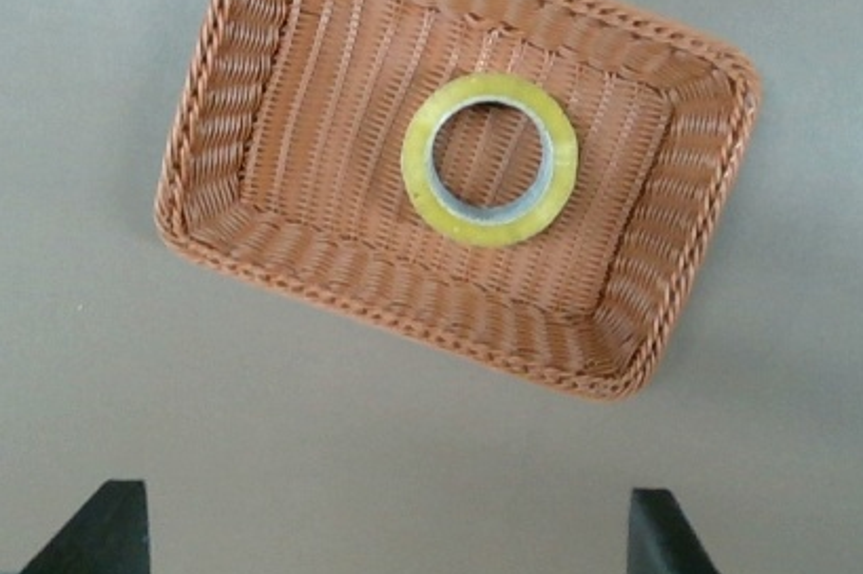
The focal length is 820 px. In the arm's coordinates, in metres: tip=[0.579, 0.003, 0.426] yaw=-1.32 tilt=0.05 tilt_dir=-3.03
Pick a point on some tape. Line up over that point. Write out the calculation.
Tape: pixel (469, 224)
Where the gripper would land: (431, 229)
Error right in the image ≈ 0.026 m
Error up in the image ≈ 0.010 m
Image right, in the arm's axes = (cos(yaw), sin(yaw)) = (cos(-1.32), sin(-1.32)) = (0.248, -0.969)
Image up, in the arm's axes = (-sin(yaw), cos(yaw)) = (0.969, 0.248)
Move = error right × image right + error up × image up = 0.026 × (0.248, -0.969) + 0.010 × (0.969, 0.248) = (0.016, -0.023) m
Goal = tip + move = (0.579, 0.003) + (0.016, -0.023) = (0.595, -0.020) m
Length of the move = √(0.016² + (-0.023)²) = 0.028 m
Lined up before moving (within 0.02 m)? 0.028 ≥ 0.02, so no
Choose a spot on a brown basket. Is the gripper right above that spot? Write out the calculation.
Brown basket: pixel (347, 9)
Where the gripper would land: (431, 229)
Error right in the image ≈ -0.053 m
Error up in the image ≈ 0.153 m
Image right, in the arm's axes = (cos(yaw), sin(yaw)) = (cos(-1.32), sin(-1.32)) = (0.248, -0.969)
Image up, in the arm's axes = (-sin(yaw), cos(yaw)) = (0.969, 0.248)
Move = error right × image right + error up × image up = -0.053 × (0.248, -0.969) + 0.153 × (0.969, 0.248) = (0.135, 0.089) m
Goal = tip + move = (0.579, 0.003) + (0.135, 0.089) = (0.714, 0.092) m
Length of the move = √(0.135² + 0.089²) = 0.162 m
Lined up (within 0.02 m)? 0.162 ≥ 0.02, so no
